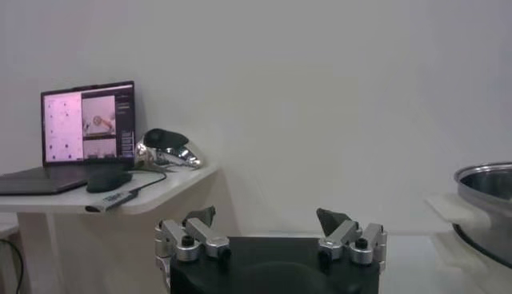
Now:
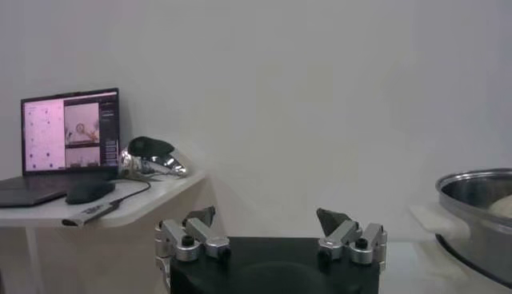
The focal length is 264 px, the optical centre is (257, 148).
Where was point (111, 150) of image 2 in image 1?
[127, 142]
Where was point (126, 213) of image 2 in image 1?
[144, 201]
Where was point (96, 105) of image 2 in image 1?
[112, 97]
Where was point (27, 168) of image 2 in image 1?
[47, 159]
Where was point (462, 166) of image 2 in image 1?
[482, 159]
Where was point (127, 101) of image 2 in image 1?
[142, 94]
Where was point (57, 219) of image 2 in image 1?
[80, 206]
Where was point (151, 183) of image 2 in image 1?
[167, 174]
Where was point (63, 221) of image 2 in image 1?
[86, 207]
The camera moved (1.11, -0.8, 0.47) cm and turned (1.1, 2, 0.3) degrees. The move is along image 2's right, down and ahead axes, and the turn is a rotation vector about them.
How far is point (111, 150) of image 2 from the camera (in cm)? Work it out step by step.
Match in image 1: (127, 142)
Lens distortion: small
With the camera's turn undone = (127, 142) rotated by (-1.1, -2, -0.3) degrees = (115, 148)
Disparity in x = 115 - 111 = 4 px, too small to triangulate
Estimated depth ≈ 76.6 cm
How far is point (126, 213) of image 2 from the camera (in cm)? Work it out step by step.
Match in image 1: (144, 201)
Lens distortion: small
With the camera's turn undone = (144, 201) rotated by (-1.1, -2, -0.3) degrees = (133, 208)
Disparity in x = 133 - 126 = 7 px, too small to triangulate
Estimated depth ≈ 43.8 cm
